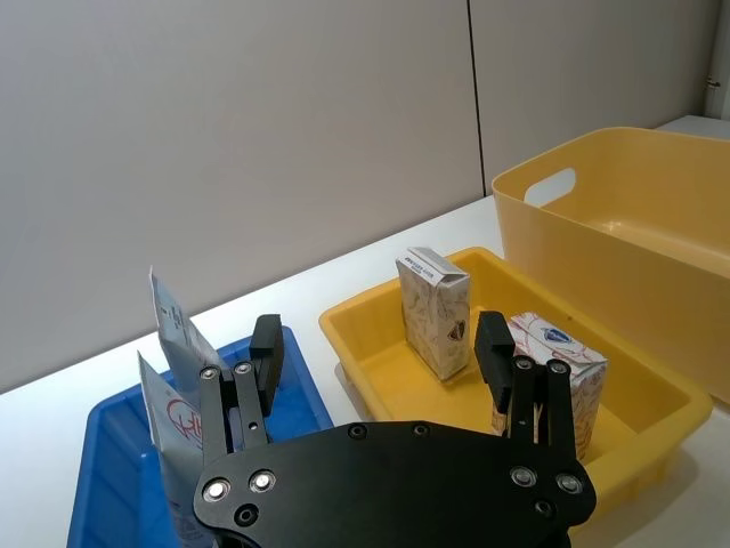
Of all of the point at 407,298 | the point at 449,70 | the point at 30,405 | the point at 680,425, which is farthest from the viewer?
the point at 449,70

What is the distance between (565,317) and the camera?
1.162 ft

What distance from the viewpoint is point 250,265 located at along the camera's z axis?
1.985 feet

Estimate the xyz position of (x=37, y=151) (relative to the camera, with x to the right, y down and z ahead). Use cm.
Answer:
(-32.4, -12.3, 44.0)

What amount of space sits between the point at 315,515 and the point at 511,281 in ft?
1.121

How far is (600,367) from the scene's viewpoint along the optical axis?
24.7 centimetres

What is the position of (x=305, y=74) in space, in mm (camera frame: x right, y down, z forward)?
(-69, -238, 530)

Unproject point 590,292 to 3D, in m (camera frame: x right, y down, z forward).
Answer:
(0.200, 0.015, 0.394)

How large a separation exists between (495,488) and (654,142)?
48.5cm

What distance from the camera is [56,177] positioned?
0.457m

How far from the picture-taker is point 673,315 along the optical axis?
1.087ft

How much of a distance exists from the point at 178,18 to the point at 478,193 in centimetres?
49.7

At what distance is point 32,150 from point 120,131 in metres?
0.082

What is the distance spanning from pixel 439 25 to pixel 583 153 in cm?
25.0

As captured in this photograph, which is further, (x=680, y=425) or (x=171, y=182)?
(x=171, y=182)

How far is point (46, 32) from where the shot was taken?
0.406 m

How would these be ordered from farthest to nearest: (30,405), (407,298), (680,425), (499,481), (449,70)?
(449,70)
(30,405)
(407,298)
(680,425)
(499,481)

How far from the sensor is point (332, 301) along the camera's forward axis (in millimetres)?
559

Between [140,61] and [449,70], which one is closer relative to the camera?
[140,61]

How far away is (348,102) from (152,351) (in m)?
0.389

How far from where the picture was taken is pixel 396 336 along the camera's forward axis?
468 millimetres

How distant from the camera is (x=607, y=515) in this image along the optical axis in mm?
302
